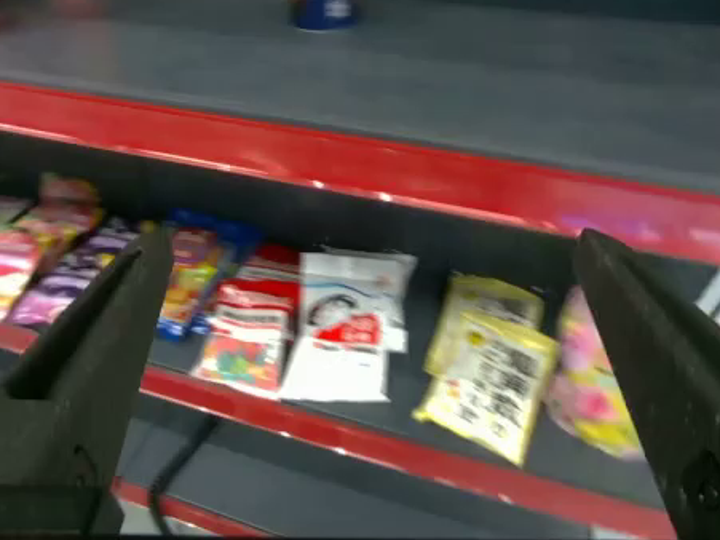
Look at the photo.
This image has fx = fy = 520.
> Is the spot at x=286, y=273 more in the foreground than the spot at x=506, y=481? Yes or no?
no
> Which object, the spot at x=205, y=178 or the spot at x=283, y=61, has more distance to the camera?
the spot at x=205, y=178
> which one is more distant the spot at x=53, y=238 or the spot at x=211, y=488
the spot at x=211, y=488
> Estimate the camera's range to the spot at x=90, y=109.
16.3 in
